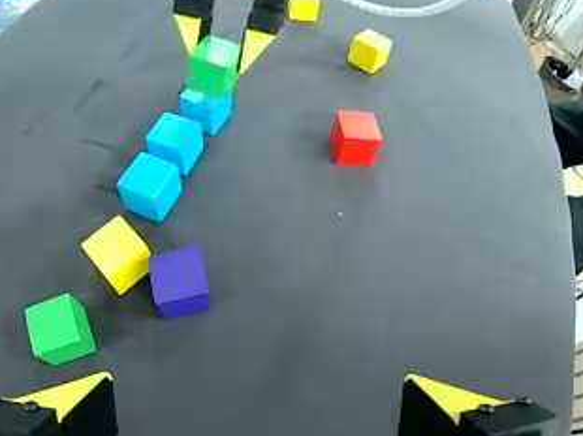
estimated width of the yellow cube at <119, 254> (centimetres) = 3
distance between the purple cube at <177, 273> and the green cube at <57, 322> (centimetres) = 7
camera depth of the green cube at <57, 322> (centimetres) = 20
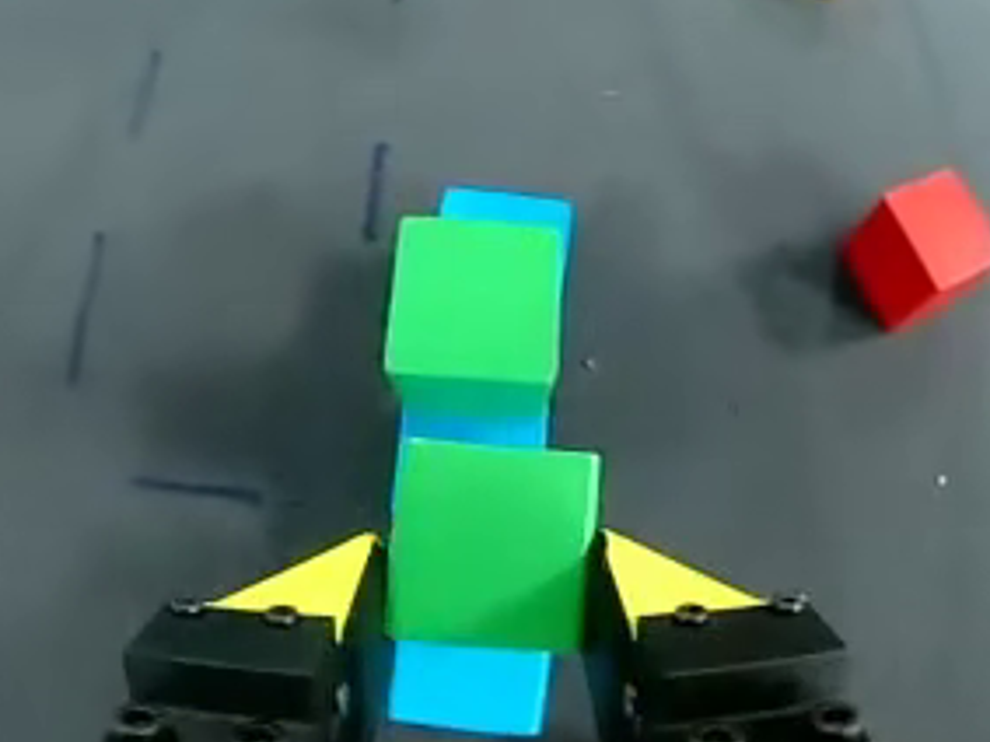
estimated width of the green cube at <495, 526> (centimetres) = 3
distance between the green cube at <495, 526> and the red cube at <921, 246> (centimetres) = 14
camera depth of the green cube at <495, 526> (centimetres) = 10
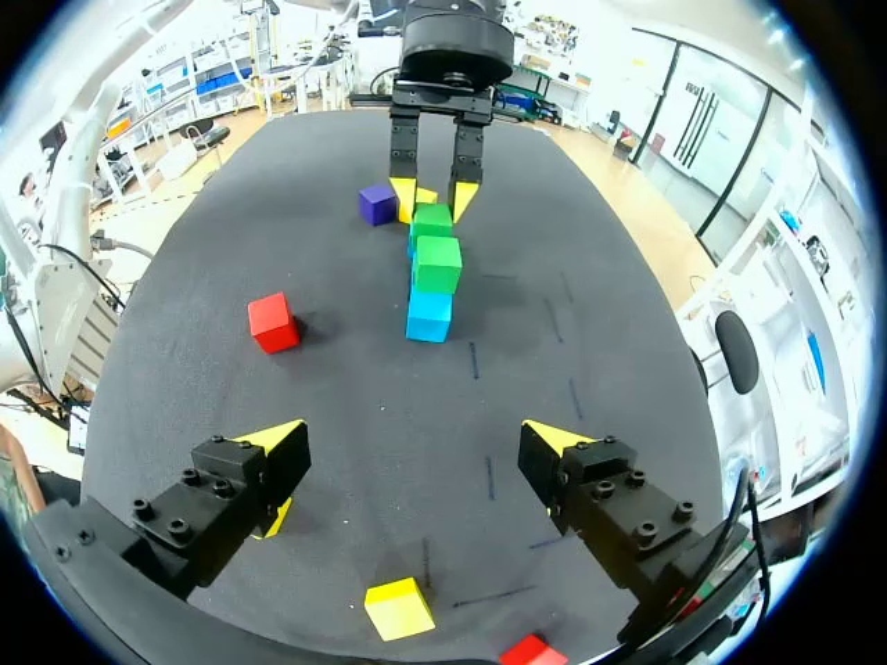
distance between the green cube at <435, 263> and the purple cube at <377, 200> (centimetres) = 13
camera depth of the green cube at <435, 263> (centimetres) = 19
